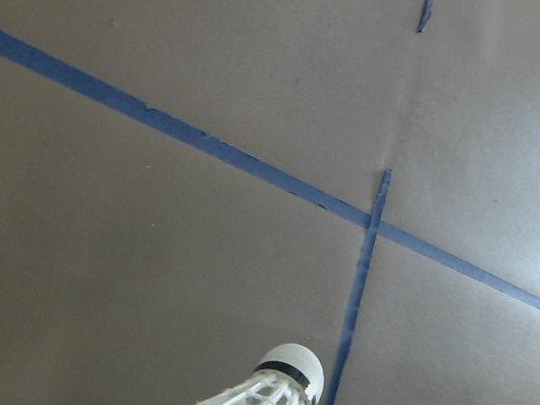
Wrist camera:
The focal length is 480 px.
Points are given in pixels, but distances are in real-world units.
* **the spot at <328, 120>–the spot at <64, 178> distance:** 16.2 cm.
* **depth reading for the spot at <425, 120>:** 35.9 cm.
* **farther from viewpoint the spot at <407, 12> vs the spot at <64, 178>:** The spot at <407, 12>.
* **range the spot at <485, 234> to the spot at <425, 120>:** 11.3 cm.
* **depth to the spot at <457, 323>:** 37.2 cm.
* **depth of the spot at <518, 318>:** 42.0 cm.
